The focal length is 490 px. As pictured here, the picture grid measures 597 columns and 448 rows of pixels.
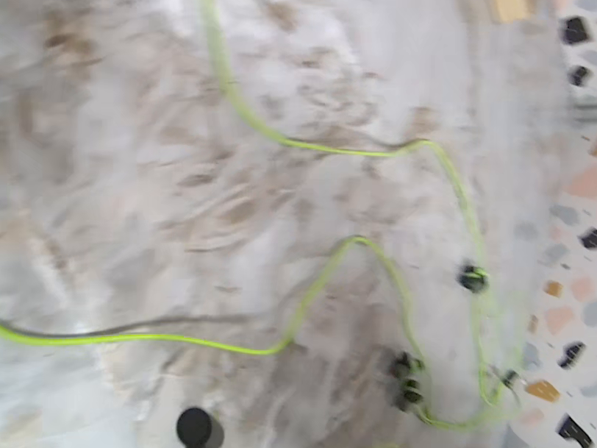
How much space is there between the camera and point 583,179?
0.895m

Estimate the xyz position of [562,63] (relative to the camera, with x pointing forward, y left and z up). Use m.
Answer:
(0.750, -0.343, 0.204)

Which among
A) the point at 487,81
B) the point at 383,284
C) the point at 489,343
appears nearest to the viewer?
the point at 383,284

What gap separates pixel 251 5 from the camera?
23.3 cm

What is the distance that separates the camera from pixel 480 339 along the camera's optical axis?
60.5 centimetres

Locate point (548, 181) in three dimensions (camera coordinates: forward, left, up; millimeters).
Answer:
(776, -335, 57)

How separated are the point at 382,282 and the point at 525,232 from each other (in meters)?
0.390

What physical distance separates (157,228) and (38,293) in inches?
2.21

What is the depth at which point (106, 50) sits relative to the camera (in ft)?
0.562

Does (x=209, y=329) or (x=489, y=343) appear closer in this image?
(x=209, y=329)

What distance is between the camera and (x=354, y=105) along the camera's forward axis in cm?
32.1

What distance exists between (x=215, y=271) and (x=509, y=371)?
60.3cm

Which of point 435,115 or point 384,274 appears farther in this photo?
point 435,115

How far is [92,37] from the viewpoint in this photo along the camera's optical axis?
16.6 centimetres

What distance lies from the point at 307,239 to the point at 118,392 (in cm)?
14.0

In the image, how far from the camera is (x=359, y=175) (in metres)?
0.339

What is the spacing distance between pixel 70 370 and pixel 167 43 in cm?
12.7

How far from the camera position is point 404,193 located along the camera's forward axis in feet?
1.303

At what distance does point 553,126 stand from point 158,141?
689 mm

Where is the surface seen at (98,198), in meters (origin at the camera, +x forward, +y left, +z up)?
(0.177, 0.076, 0.009)

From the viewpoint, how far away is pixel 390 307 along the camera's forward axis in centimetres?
40.3

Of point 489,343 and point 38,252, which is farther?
point 489,343

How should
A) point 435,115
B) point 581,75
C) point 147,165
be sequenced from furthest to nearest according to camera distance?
point 581,75, point 435,115, point 147,165
